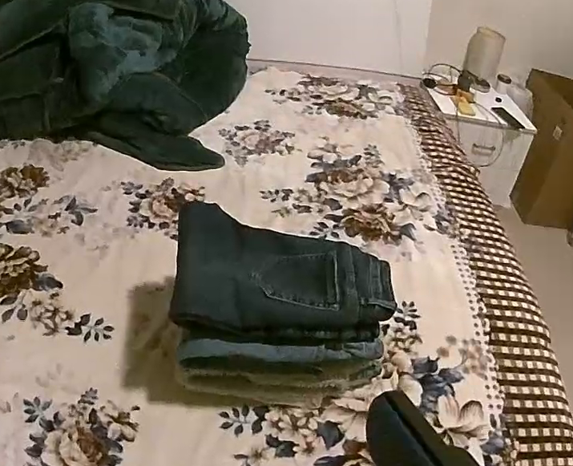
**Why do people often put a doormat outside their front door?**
It lets people wipe dirt and moisture off their shoes before coming inside.

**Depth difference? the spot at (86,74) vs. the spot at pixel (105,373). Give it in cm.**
46.1 cm.

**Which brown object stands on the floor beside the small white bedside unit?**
A cardboard box

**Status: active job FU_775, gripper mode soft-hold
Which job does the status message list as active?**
FU_775

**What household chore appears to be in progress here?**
Folding and stacking clothes

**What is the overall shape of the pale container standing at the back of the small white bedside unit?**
Roughly cylindrical

